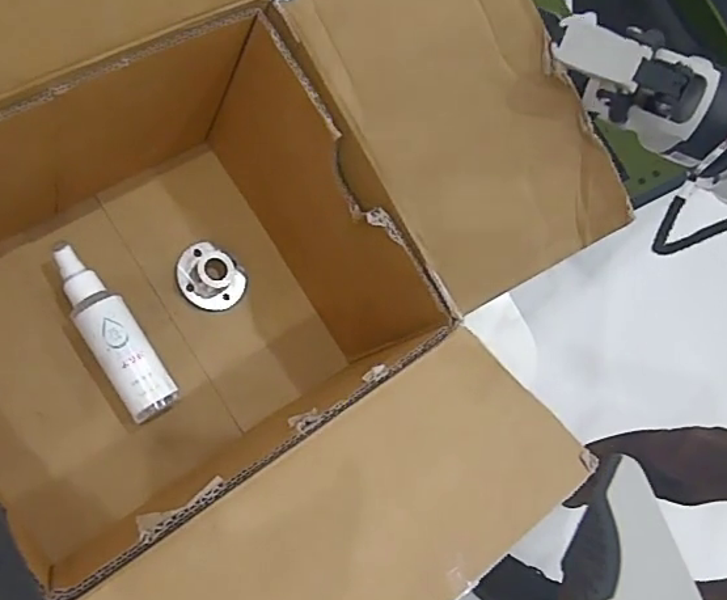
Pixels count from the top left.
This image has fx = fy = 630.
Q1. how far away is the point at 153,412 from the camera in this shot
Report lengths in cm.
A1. From where the picture was taken, the point at 153,412 is about 47.6 centimeters away.

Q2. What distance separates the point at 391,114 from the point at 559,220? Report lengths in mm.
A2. Taking depth into account, the point at 391,114 and the point at 559,220 are 123 millimeters apart.

